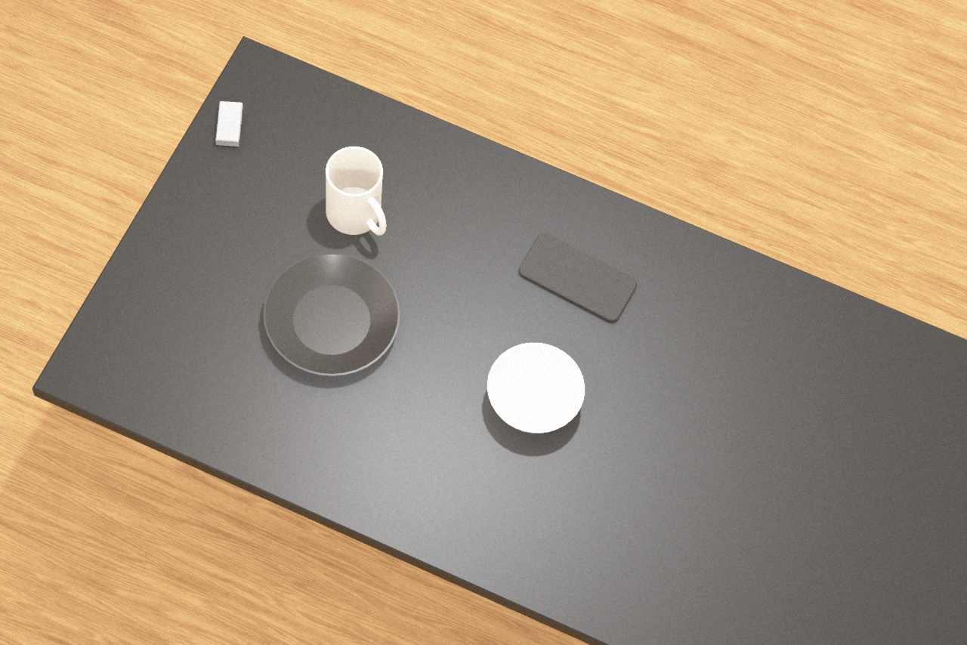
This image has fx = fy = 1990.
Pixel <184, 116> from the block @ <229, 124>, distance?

~2.9 feet

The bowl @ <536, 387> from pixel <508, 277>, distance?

~0.6 feet

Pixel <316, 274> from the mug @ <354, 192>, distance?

~0.5 feet

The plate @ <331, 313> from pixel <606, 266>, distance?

~1.3 feet

